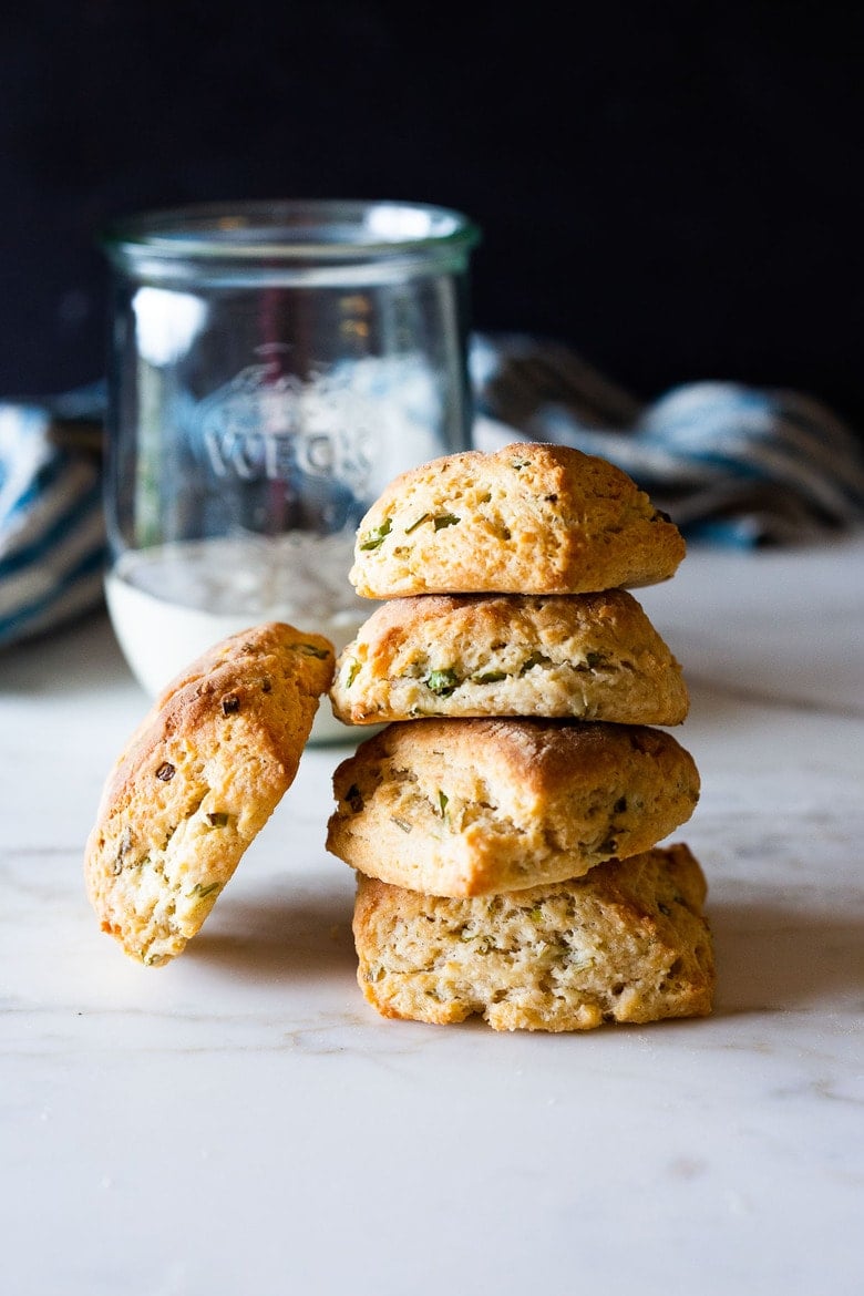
Guess how far the glass jar is from the lens. Measure in meters.
=> That's 0.673 meters.
open gripper how much for the stack of biscuits, in meters?
=> Something like 0.073 meters.
How far is the biscuit located at [505, 800] located from the jar rim located at [290, 233], in meters?
=> That's roughly 0.268 meters.
I'm about to grab the glass jar. How wide is it, in meters?
=> It measures about 0.103 meters.
How far off is the jar rim from whoever took this picture, in meters?
=> Estimated at 0.713 meters.
I'm curious how long the jar rim is. Measure in meters.
=> Around 0.111 meters, longest side.
